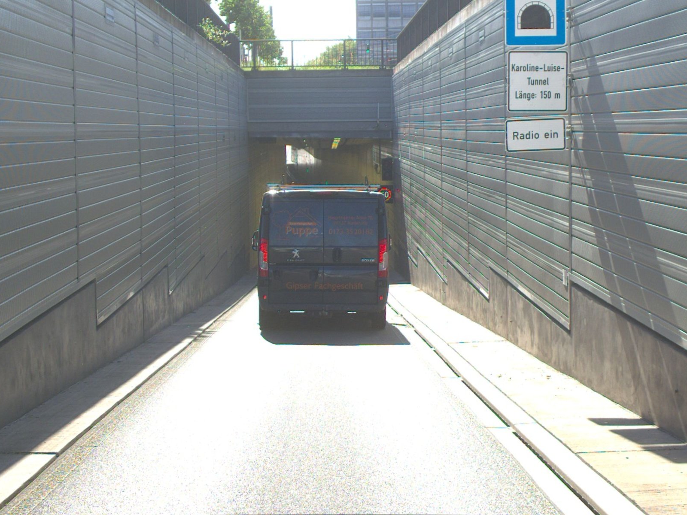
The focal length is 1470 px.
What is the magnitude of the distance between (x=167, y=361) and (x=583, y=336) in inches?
194

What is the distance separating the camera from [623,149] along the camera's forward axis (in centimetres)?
1246

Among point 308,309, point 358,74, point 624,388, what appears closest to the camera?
point 624,388

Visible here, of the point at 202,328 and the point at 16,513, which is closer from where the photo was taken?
the point at 16,513

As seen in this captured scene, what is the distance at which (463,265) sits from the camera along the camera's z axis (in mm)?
28093

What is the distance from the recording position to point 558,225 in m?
16.1

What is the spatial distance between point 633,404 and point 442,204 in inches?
838

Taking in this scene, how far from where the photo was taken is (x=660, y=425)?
11241 millimetres

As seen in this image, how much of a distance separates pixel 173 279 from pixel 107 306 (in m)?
6.48

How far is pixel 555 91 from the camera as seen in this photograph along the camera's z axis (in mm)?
14264

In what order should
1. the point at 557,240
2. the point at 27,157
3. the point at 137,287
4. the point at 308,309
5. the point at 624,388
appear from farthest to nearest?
the point at 308,309 → the point at 137,287 → the point at 557,240 → the point at 624,388 → the point at 27,157

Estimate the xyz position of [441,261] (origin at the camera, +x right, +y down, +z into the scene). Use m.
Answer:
(2.26, 0.09, 33.86)

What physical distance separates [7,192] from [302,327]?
12876 millimetres

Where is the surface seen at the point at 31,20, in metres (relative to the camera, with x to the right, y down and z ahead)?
(-2.49, -1.88, 11.72)

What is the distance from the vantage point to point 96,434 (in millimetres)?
10930

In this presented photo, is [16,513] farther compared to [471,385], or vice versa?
[471,385]

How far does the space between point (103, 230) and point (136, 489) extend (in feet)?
22.6

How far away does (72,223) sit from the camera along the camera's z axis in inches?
532

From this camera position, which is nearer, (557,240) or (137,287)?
(557,240)

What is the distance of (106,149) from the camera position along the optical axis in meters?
15.5

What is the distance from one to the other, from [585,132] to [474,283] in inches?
467

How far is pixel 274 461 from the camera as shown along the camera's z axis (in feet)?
32.2

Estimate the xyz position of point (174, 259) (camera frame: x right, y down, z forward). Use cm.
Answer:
(-255, 4, 2216)
